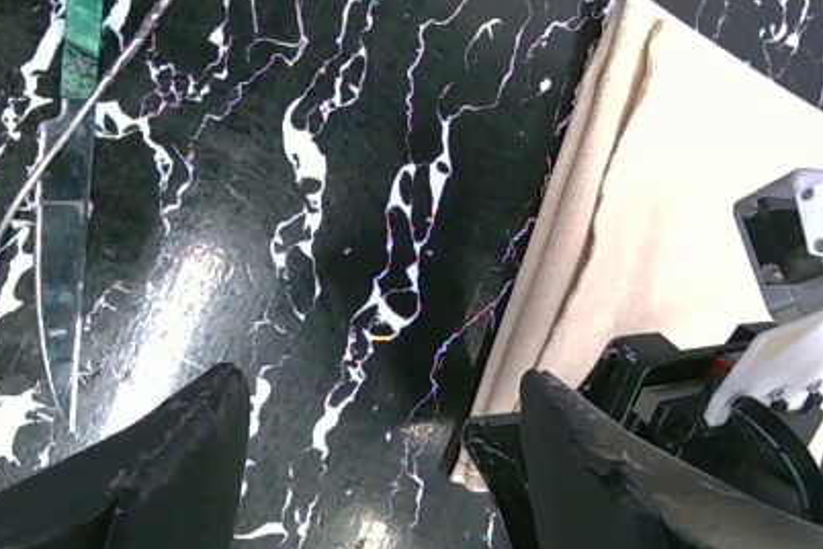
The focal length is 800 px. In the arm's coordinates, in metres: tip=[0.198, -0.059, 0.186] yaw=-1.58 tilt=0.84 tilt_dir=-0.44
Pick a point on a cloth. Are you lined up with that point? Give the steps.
Cloth: pixel (676, 130)
Where the gripper would land if lowered vertically: (194, 282)
Gap right in the image: about 0.240 m
Gap up in the image: about 0.070 m
Image right, in the arm's axes = (cos(yaw), sin(yaw)) = (cos(-1.58), sin(-1.58)) = (-0.009, -1.000)
Image up, in the arm's axes = (-sin(yaw), cos(yaw)) = (1.000, -0.009)
Move = gap right * image right + gap up * image up = 0.240 * (-0.009, -1.000) + 0.070 * (1.000, -0.009) = (0.068, -0.241) m
New position = tip + move = (0.198, -0.059) + (0.068, -0.241) = (0.266, -0.300) m
Distance to move = sqrt(0.068^2 + (-0.241)^2) = 0.250 m
Lined up (within 0.02 m)? 0.250 >= 0.02, so no
